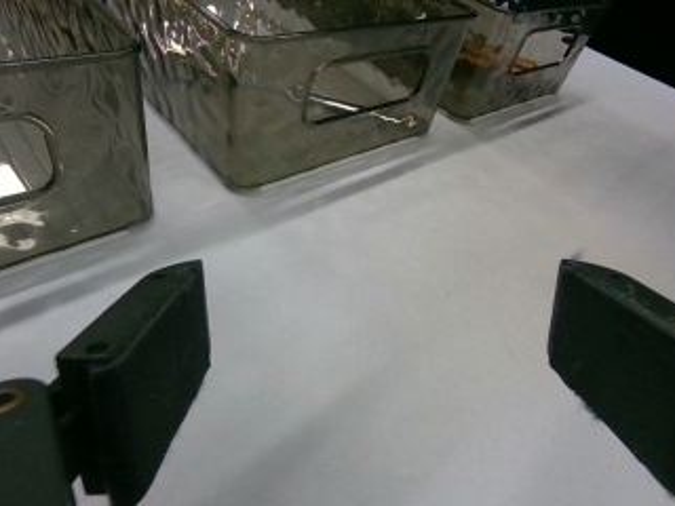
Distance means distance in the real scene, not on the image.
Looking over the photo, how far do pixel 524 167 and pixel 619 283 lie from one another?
0.235 meters

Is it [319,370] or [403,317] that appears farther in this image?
[403,317]

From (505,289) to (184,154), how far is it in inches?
6.88

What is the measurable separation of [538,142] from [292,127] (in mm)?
204

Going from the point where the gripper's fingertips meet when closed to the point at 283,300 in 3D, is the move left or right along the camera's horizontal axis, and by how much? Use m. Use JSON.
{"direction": "left", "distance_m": 0.033}

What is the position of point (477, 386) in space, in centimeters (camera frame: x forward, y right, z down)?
(17.4, 5.4, 5.1)

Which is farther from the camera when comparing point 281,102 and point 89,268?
point 281,102

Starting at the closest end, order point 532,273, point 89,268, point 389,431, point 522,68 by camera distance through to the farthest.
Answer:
point 389,431, point 89,268, point 532,273, point 522,68

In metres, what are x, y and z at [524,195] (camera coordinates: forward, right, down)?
(0.276, 0.113, -0.035)

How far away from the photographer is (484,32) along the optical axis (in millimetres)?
285

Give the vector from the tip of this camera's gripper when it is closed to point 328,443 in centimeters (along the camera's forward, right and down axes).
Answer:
(3.6, -1.4, 5.5)

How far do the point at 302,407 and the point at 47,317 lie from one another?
95 mm

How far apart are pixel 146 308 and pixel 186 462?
0.081 metres

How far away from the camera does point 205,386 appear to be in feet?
0.507

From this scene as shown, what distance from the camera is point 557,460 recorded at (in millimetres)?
159

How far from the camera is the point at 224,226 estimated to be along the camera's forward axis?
209 millimetres

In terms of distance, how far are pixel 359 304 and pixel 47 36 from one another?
20.8cm

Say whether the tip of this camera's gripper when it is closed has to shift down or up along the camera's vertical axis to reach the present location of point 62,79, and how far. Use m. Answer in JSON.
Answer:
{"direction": "up", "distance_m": 0.060}

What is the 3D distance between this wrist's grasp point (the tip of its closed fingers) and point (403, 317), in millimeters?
82

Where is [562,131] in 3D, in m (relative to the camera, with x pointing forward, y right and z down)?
(0.349, 0.173, -0.093)

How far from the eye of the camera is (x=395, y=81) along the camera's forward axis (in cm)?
29.9

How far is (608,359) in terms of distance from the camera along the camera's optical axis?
0.264 ft

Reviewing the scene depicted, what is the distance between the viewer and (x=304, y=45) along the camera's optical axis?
7.31 inches

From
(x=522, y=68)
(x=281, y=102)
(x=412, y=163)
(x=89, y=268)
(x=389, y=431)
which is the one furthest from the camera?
(x=522, y=68)

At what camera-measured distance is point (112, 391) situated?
0.064 metres

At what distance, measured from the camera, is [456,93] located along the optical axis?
0.316m

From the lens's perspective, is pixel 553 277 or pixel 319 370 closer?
pixel 319 370
